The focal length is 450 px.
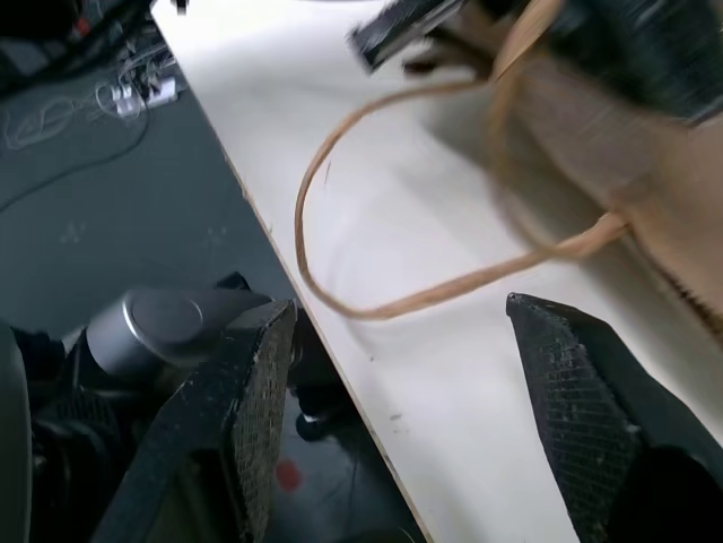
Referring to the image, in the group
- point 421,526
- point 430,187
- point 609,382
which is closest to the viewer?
point 609,382

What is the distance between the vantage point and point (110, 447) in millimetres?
284

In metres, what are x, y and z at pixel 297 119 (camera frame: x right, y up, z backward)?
(-0.033, 0.087, -0.255)

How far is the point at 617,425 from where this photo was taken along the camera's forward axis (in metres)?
0.06

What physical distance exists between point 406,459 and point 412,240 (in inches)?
3.59

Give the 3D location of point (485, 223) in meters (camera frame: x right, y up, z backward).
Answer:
(0.056, 0.021, -0.194)

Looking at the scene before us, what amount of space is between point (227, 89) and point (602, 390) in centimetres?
28.5

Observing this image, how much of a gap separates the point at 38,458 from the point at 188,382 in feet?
0.80

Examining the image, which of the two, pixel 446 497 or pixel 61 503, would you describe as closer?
pixel 446 497

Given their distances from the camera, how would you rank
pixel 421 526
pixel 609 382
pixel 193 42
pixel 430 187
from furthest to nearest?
pixel 193 42 > pixel 430 187 > pixel 421 526 > pixel 609 382

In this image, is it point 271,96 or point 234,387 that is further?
point 271,96

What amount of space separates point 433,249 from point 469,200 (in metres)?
0.03

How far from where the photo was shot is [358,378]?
177 mm

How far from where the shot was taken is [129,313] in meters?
0.34

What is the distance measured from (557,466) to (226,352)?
6.1 cm

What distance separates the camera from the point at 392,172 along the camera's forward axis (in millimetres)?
220

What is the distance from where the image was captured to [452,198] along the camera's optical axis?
205 millimetres

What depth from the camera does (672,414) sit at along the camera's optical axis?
6.0cm

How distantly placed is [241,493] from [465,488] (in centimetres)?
10.8

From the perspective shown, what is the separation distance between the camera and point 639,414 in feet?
0.20

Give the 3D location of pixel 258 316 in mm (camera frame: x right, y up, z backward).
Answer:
(-19, -9, -88)

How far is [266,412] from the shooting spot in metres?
0.08

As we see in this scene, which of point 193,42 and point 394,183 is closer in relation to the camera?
point 394,183
